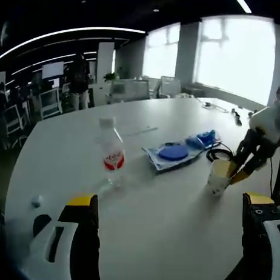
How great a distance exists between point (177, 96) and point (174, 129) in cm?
172.0

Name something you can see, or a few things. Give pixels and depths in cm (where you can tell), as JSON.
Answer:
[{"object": "black cable coil", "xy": [218, 151]}, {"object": "water bottle", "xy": [112, 159]}, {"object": "flat blue packet", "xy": [172, 154], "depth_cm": 40.7}, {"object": "smaller blue pack", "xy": [206, 137], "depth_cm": 47.8}]

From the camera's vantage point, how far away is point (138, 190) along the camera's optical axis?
306 millimetres

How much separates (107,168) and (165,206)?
0.156 meters

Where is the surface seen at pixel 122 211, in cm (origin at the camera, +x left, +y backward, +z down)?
(4.5, -25.1, 15.4)

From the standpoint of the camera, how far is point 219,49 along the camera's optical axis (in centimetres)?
173.4

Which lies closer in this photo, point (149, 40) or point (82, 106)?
point (82, 106)

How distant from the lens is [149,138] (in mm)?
535

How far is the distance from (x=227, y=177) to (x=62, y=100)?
10.478 feet

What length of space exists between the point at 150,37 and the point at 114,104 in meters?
4.127

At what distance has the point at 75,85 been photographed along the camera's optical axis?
2.219m

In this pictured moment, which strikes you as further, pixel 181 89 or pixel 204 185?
pixel 181 89

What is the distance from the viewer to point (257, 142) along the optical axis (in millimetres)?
177

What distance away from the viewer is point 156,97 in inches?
98.02

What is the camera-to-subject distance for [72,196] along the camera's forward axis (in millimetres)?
279

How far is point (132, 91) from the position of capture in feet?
6.910

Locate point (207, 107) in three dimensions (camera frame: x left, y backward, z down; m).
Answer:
(-0.646, -1.086, -0.327)

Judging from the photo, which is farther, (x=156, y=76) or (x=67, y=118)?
(x=156, y=76)
